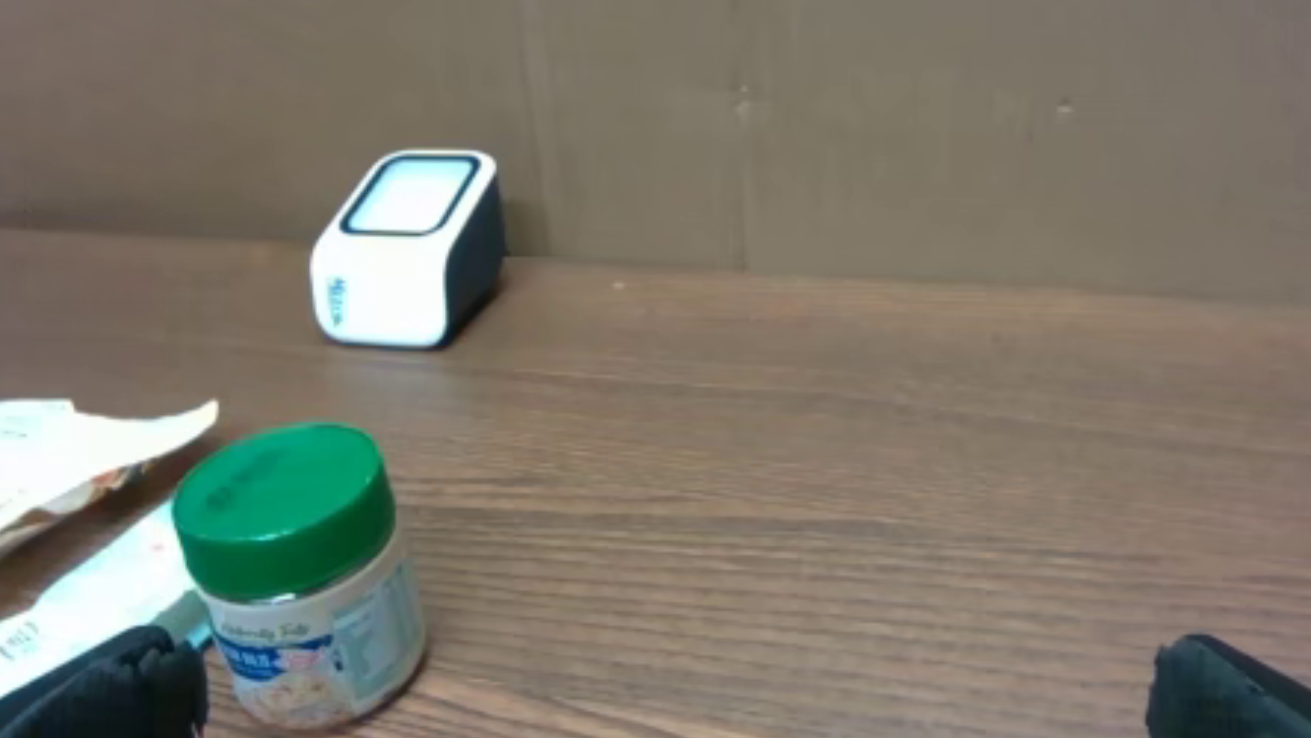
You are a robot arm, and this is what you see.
(1) The pale green packet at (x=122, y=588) doesn't move. Which way, right or left, does the white barcode scanner need to travel in the image to reach it?
Solution: Left
(2) For the white barcode scanner to reach the jar, which depth direction relative to the camera is needed: farther or closer?
Solution: Closer
(3) For the jar to reach the white barcode scanner, which vertical direction in the image does it need to move?
Solution: Up
(4) Hey, in this wrist-cam shot, is the pale green packet down or up from the white barcode scanner?
Solution: Down
(5) Is the white barcode scanner too big across to fit between gripper fingers set to 7cm?
Solution: Yes
(6) Which way does the jar need to move, left or right, to be horizontally centred in the photo?
Solution: Right
(7) which direction in depth does the white barcode scanner travel to get to the pale green packet: farther from the camera or closer to it?
Solution: Closer
